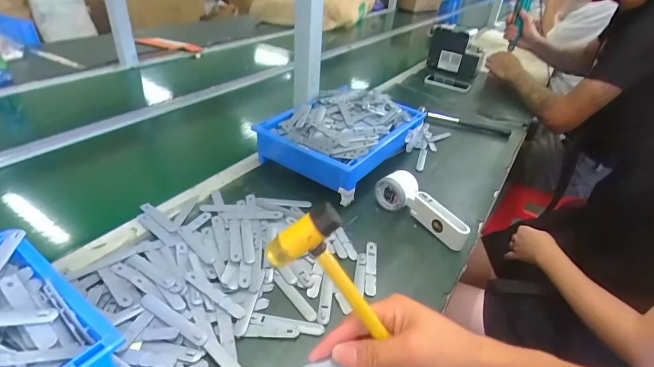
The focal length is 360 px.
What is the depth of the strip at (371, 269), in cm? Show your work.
Opposite edges: (372, 242), (370, 296)
Real size ≈ 7.7 cm
Size in the image = √((372 - 370)² + (296 - 242)²) = 54 px
Depth = focal length · real size / size in the image = 360 · 7.7 / 54 = 51.3 cm
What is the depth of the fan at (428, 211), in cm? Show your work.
Opposite edges: (379, 180), (469, 234)
Real size ≈ 17.2 cm
Size in the image = √((469 - 379)² + (234 - 180)²) = 105 px
Depth = focal length · real size / size in the image = 360 · 17.2 / 105 = 59.0 cm
